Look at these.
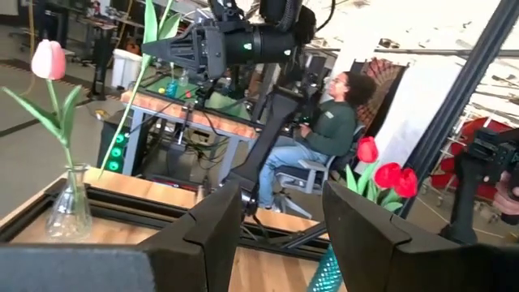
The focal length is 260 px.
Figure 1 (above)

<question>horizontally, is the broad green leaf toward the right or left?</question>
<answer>Left</answer>
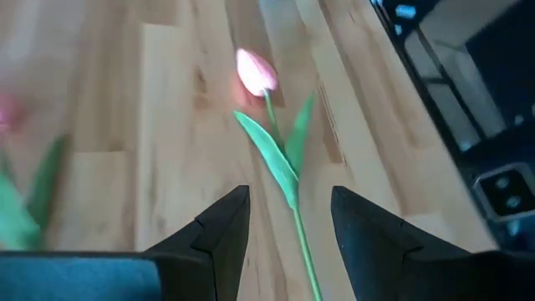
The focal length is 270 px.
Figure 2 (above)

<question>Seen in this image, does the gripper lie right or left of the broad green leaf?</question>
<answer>Right</answer>
